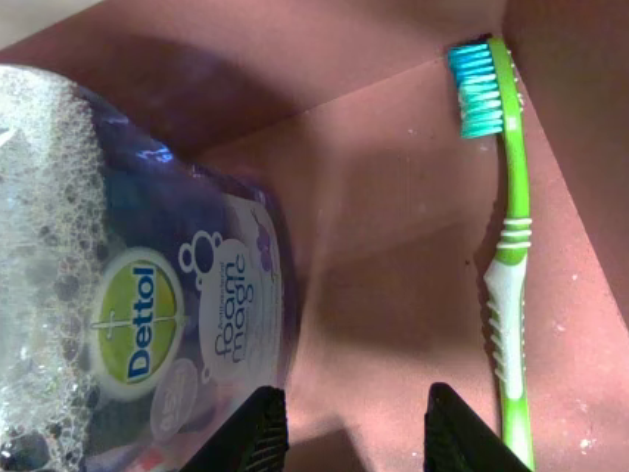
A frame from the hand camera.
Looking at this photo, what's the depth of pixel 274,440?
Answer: 86mm.
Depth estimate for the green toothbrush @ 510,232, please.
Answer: 140mm.
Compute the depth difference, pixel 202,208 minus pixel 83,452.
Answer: 32mm.
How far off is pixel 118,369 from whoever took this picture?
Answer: 74mm.
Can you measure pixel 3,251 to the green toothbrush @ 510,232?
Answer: 125mm.
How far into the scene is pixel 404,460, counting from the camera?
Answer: 142mm.
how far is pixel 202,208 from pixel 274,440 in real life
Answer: 48mm.
